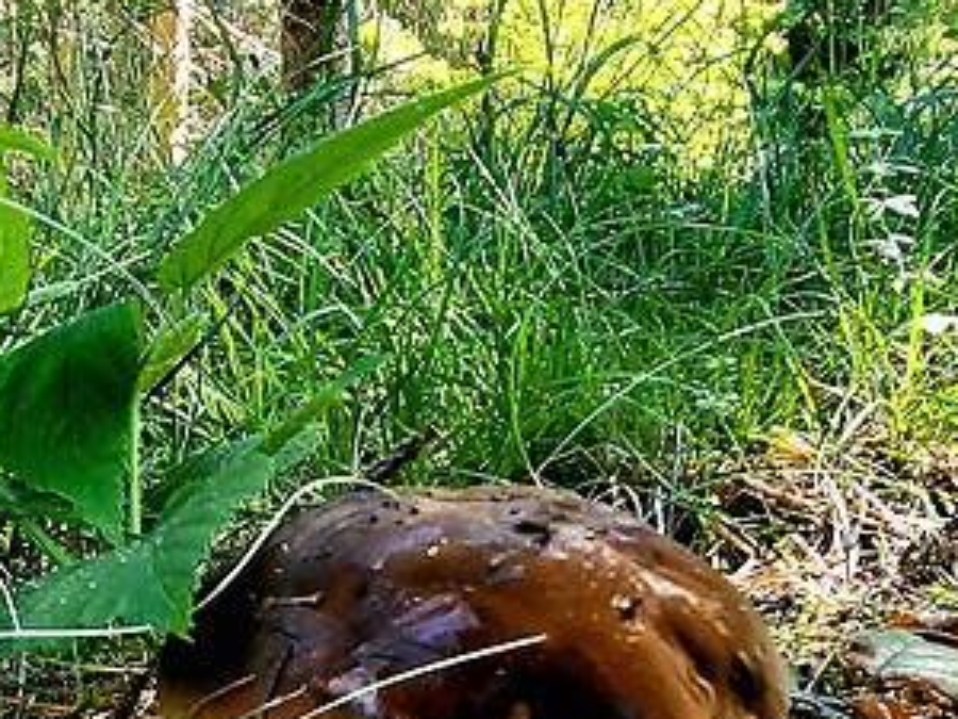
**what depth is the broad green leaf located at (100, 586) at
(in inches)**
Estimated at 12.8 in.

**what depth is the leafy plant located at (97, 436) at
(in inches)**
Estimated at 13.6 in.

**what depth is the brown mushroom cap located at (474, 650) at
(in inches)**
Estimated at 12.0 in.

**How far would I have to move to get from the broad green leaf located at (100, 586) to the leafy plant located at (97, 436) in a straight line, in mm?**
About 36 mm apart.

